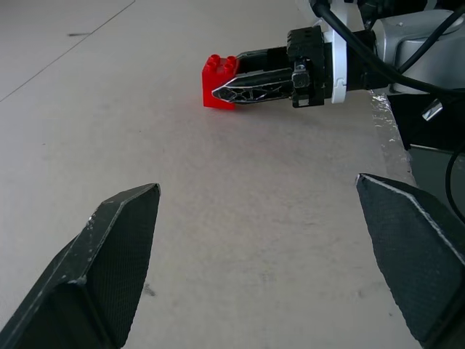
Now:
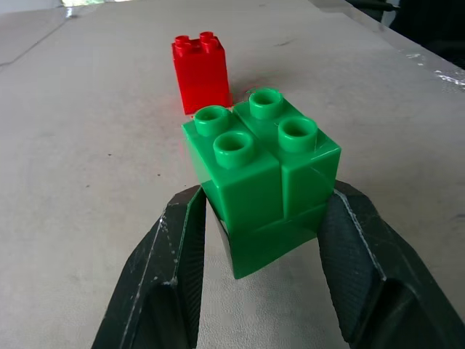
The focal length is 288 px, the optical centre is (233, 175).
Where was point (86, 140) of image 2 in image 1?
[128, 117]
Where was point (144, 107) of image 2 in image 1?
[170, 102]
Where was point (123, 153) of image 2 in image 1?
[147, 133]
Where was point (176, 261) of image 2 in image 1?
on the gripper
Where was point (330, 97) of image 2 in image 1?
[293, 129]
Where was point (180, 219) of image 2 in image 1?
on the gripper
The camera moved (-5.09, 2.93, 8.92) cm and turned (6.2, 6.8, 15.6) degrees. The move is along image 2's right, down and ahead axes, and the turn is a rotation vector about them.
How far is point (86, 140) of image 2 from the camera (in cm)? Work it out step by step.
Same point in image 1: (128, 117)
Lens distortion: small
Without the rotation = (128, 117) rotated by (-6.2, -6.8, -15.6) degrees = (81, 182)
Disparity in y = 182 - 140 = 42 px
Pixels from centre = 182 - 175 = 7 px
Depth = (focal length * move down - pixels from centre * move ahead) / disparity = (288 * 2.93 - 7 * 8.92) / 42 = (843.84 - 62.44) / 42 = 781.4 / 42 = 18.6 cm
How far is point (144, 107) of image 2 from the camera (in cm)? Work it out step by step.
Same point in image 1: (170, 102)
Lens distortion: small
Without the rotation = (170, 102) rotated by (-6.2, -6.8, -15.6) degrees = (121, 156)
Disparity in y = 156 - 107 = 49 px
Pixels from centre = 156 - 175 = -19 px
Depth = (focal length * move down - pixels from centre * move ahead) / disparity = (288 * 2.93 - (-19) * 8.92) / 49 = (843.84 - (-169.48)) / 49 = 1013.32 / 49 = 20.7 cm
